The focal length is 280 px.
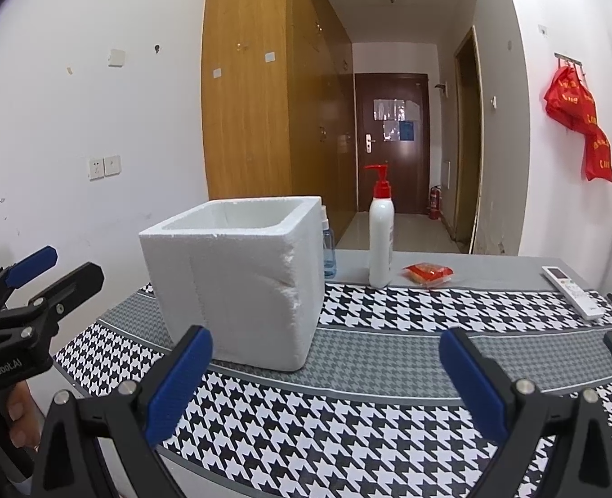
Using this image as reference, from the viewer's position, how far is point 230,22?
1.227 m

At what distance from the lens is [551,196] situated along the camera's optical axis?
0.954 m

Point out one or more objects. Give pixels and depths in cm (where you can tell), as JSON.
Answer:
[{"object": "white remote", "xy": [574, 292]}, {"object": "small red packet", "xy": [428, 273], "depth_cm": 43.1}, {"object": "small blue bottle", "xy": [328, 252]}]

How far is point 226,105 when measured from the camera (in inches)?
56.86

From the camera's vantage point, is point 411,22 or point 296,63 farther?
point 411,22

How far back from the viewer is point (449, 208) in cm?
289.5

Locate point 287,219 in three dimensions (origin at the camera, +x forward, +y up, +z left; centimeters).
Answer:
(26.9, 2.9, 1.8)

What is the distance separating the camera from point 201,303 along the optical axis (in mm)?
272

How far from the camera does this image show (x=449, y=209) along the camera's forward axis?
9.334 feet

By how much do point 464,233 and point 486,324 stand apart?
8.708 feet

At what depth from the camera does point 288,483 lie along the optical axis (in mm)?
159

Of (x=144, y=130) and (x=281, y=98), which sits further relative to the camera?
(x=281, y=98)

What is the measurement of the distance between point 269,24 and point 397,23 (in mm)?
2208

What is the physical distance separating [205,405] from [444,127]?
3.733m

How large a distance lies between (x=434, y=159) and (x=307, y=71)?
2.535 m

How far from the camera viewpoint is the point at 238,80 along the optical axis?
1.365m

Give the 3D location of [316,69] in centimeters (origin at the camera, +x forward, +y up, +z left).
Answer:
(175.3, 134.3, -5.5)

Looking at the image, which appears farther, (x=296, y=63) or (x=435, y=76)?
(x=435, y=76)
